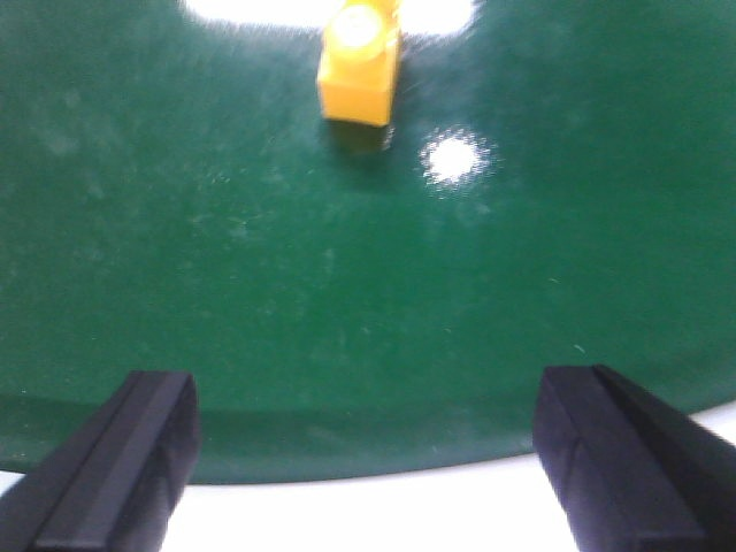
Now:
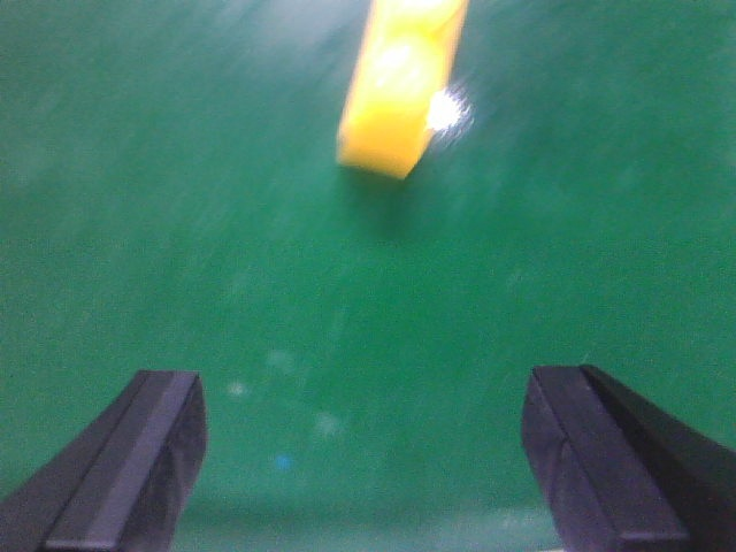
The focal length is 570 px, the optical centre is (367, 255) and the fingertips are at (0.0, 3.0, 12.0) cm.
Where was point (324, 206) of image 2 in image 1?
[311, 157]
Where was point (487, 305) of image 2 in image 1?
[461, 238]
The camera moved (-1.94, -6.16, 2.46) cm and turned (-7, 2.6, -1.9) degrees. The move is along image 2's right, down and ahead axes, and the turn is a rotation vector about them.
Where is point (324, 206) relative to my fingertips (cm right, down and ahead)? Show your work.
In image 1: (311, 157)
Lens distortion: small
Without the rotation = (311, 157) rotated by (7, -2.6, 1.9) degrees = (287, 80)
Shift in y = 80 - 206 = -126 px
Pixels from centre = 80 - 255 = -175 px
Depth = (focal length · move down - pixels from centre · move ahead) / shift = (570 · (-6.16) - (-175) · 2.46) / (-126) = (-3511.2 - (-430.5)) / (-126) = -3080.7 / (-126) = 24.4 cm
Right of the camera = (x - centre x) · depth / focal length = (324 - 367) · 24.4 / 570 = -1.8 cm
Down from the camera = (y - centre y) · depth / focal length = (206 - 255) · 24.4 / 570 = -2.1 cm
Offset = (right, down, depth) - fingertips = (-1.8, -2.1, 24.4) - (0.0, 3.0, 12.0) = (-1.8, -5.1, 12.4) cm
Is that point where the fingertips would close? no
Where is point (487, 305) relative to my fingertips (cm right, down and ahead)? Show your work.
In image 1: (461, 238)
Lens distortion: small
Without the rotation = (461, 238) rotated by (7, -2.6, 1.9) degrees = (437, 171)
Shift in y = 171 - 305 = -134 px
Pixels from centre = 171 - 255 = -84 px
Depth = (focal length · move down - pixels from centre · move ahead) / shift = (570 · (-6.16) - (-84) · 2.46) / (-134) = (-3511.2 - (-206.64)) / (-134) = -3304.56 / (-134) = 24.7 cm
Right of the camera = (x - centre x) · depth / focal length = (487 - 367) · 24.7 / 570 = 5.2 cm
Down from the camera = (y - centre y) · depth / focal length = (305 - 255) · 24.7 / 570 = 2.2 cm
Offset = (right, down, depth) - fingertips = (5.2, 2.2, 24.7) - (0.0, 3.0, 12.0) = (5.2, -0.8, 12.7) cm
Is that point where the fingertips would close? no
